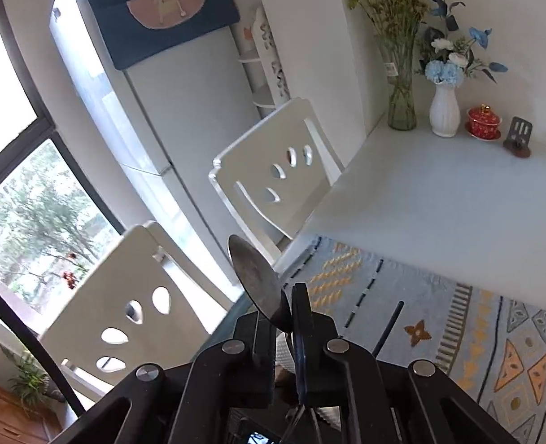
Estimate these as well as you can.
Q1. Estimate how far from the lens the spot at pixel (x=114, y=40) is. Report lengths in centimetres. Reply in plain English.
A1. Approximately 57.2 cm.

Q2. Guess how far the spot at pixel (x=180, y=263) is from the lens. Report lengths in centimetres. Reply in plain English.
A2. Roughly 49.9 cm.

Q3. How far does the spot at pixel (x=430, y=244) sit from the spot at pixel (x=441, y=151) in centimetres? Reply in plain English.
A3. Approximately 32.3 cm.

Q4. Figure out the depth difference between the spot at pixel (x=176, y=199) and the closer spot at pixel (x=223, y=368)
Report lengths in centimetres. Reply in plain English.
A4. 89.1 cm farther.

Q5. camera distance: the spot at pixel (x=441, y=151) less than the spot at pixel (x=318, y=259)?
A5. No.

Q6. Let me know the depth of the spot at pixel (x=430, y=244). Report lengths in centimetres. Reply in plain English.
A6. 44.0 cm or so.

Q7. Now find how far the spot at pixel (x=114, y=40) is from the spot at pixel (x=223, y=368). Report lengths in centimetres. Reply in plain English.
A7. roughly 87.6 cm

